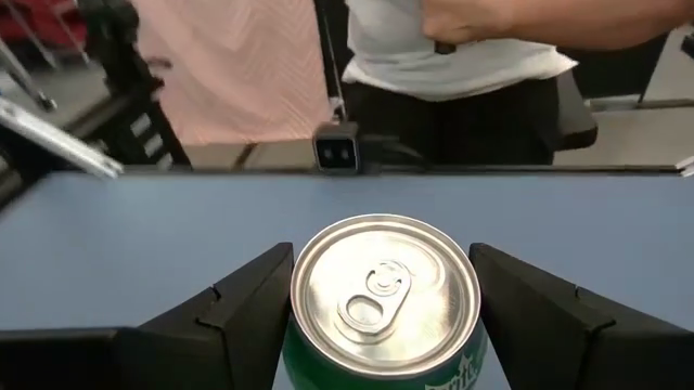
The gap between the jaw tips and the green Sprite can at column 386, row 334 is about 2.7 cm.
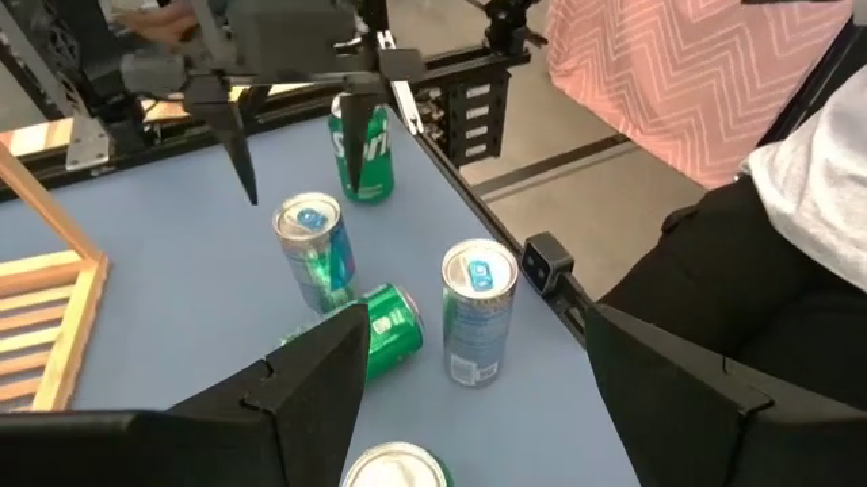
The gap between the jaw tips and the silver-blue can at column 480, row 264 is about 20.1 cm.
